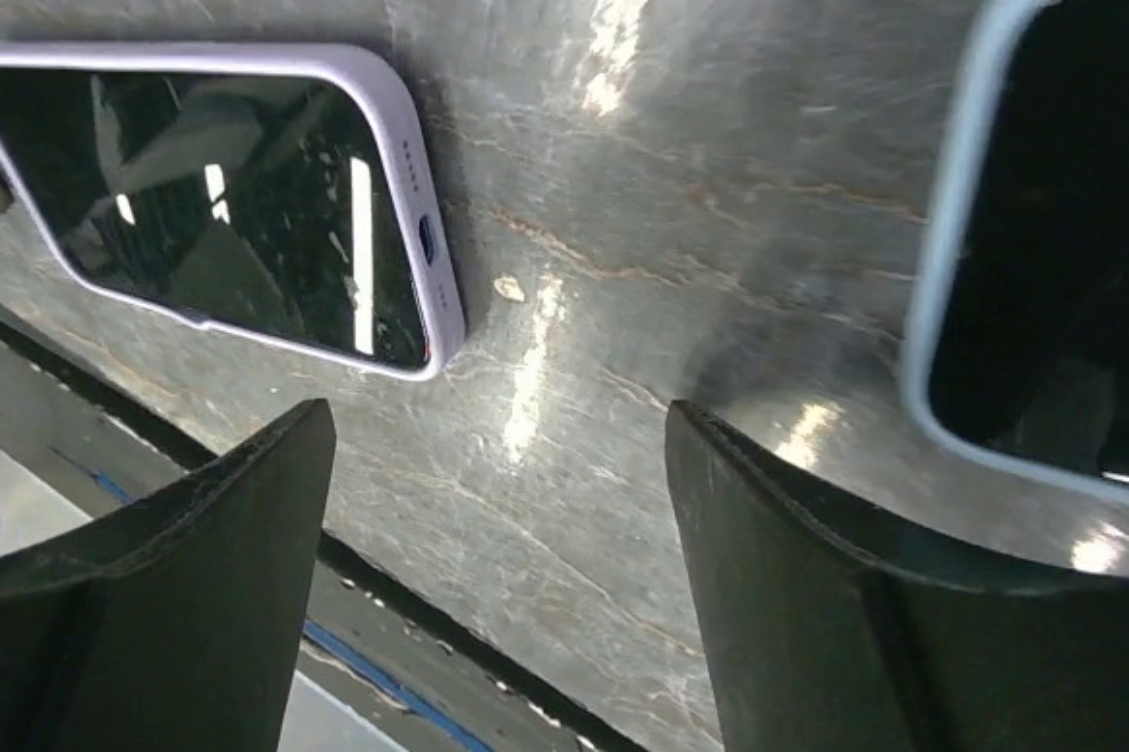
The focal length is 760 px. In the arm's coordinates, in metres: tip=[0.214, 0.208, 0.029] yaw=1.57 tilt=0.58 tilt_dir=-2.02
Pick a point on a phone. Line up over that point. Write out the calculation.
Phone: pixel (238, 190)
Where the gripper would land: (551, 356)
Error right in the picture ≈ -0.074 m
Error up in the picture ≈ 0.027 m
Picture right, in the arm's axes = (cos(yaw), sin(yaw)) = (cos(1.57), sin(1.57)) = (0.001, 1.000)
Picture up, in the arm's axes = (-sin(yaw), cos(yaw)) = (-1.000, 0.001)
Move = error right × picture right + error up × picture up = -0.074 × (0.001, 1.000) + 0.027 × (-1.000, 0.001) = (-0.027, -0.074) m
Goal = tip + move = (0.214, 0.208) + (-0.027, -0.074) = (0.187, 0.134) m
Length of the move = √((-0.027)² + (-0.074)²) = 0.079 m
Already lined up (within 0.02 m)? 0.079 ≥ 0.02, so no
